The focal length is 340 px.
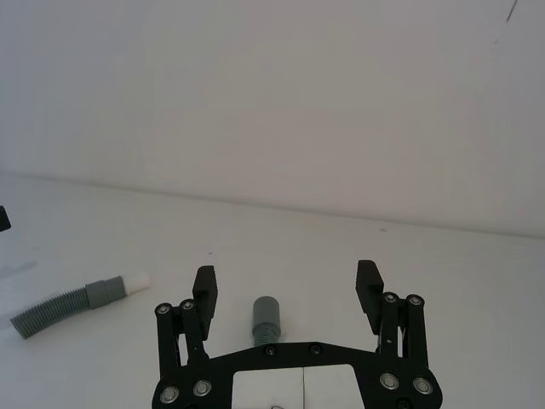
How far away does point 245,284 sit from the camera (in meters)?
0.410

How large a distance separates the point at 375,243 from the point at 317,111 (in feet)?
0.722

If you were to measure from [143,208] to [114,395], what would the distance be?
0.311 m

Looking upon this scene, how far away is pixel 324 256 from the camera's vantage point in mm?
461

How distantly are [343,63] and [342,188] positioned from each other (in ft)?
0.667

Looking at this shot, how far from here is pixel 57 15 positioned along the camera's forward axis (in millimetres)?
513

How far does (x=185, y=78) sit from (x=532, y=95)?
50.7 centimetres

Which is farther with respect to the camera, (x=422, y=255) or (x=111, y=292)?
(x=422, y=255)

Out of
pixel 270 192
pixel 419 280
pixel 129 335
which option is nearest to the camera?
pixel 129 335

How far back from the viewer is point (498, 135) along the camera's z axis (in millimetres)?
489

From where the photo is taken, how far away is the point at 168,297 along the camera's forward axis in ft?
1.278

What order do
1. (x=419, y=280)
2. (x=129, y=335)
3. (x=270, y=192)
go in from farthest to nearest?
(x=270, y=192), (x=419, y=280), (x=129, y=335)

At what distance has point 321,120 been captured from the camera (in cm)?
52.6

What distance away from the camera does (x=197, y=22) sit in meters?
0.489

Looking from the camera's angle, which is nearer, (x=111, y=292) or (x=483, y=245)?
(x=111, y=292)

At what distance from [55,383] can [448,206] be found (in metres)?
0.577

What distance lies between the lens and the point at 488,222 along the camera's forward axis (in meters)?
0.562

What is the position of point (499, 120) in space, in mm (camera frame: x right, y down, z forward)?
(325, -121, 479)

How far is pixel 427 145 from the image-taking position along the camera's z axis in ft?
1.689

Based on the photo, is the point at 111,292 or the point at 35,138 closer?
the point at 111,292

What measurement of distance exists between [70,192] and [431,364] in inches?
23.73

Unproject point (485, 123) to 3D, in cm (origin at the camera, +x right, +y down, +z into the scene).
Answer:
(30.9, -11.8, 48.4)

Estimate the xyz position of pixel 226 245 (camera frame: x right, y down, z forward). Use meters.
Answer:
(-0.066, 0.058, 0.469)
